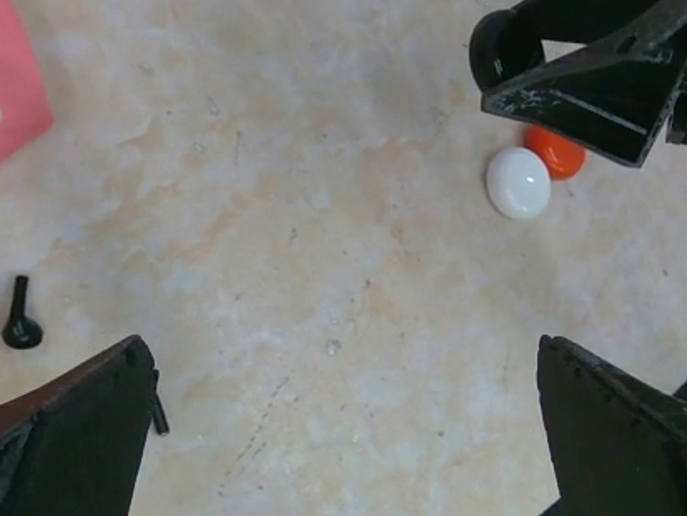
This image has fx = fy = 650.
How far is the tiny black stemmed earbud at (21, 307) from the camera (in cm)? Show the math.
True size: about 3.2 cm
Opposite edges: (21, 275), (21, 348)
Size in pixels = 348 - 275 = 73 px
Depth = focal length * true size / size in pixels = 650 * 3.2 / 73 = 28.5 cm
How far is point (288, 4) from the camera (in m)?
0.382
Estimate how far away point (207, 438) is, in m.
0.321
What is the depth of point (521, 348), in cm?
43.5
